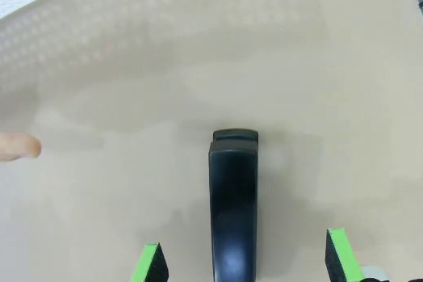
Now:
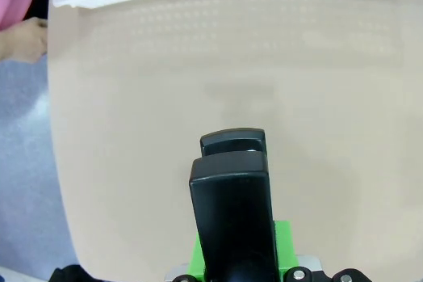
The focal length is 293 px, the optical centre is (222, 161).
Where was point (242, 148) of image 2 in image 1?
moved
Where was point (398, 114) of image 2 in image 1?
[333, 117]
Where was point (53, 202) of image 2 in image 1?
hidden
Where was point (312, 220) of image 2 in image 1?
out of view
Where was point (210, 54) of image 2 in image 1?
[38, 83]
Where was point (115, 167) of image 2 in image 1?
out of view
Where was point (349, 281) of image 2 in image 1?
on the gripper
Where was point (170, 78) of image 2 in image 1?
[3, 125]
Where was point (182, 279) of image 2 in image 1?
on the gripper
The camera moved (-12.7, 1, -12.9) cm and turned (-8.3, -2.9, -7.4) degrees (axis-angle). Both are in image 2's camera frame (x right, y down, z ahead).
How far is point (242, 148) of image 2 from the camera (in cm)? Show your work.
Same point in image 1: it moved, so can't triangulate
Depth by eye ≈ 13.7 cm
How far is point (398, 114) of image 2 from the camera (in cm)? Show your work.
Same point in image 1: (333, 117)
Lens distortion: too large to triangulate
Depth by eye ≈ 32.7 cm
